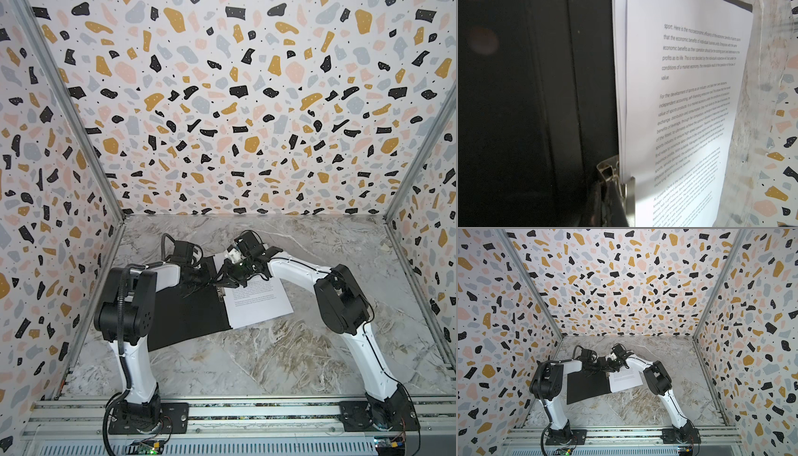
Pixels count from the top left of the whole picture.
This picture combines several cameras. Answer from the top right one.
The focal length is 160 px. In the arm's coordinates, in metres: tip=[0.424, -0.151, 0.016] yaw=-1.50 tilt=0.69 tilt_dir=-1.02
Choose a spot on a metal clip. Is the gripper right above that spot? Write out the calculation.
Metal clip: pixel (629, 198)
Going straight down, the gripper lands at: (597, 187)
Error right in the picture ≈ 0.026 m
Error up in the picture ≈ -0.019 m
Picture right, in the arm's axes = (cos(yaw), sin(yaw)) = (cos(-1.50), sin(-1.50)) = (0.071, -0.997)
Picture up, in the arm's axes = (-sin(yaw), cos(yaw)) = (0.997, 0.071)
Move = error right · picture right + error up · picture up = 0.026 · (0.071, -0.997) + (-0.019) · (0.997, 0.071) = (-0.017, -0.027) m
Goal = tip + move = (0.424, -0.151) + (-0.017, -0.027) = (0.407, -0.178) m
Distance to move = √((-0.017)² + (-0.027)²) = 0.032 m
Lined up (within 0.02 m)? 0.032 ≥ 0.02, so no
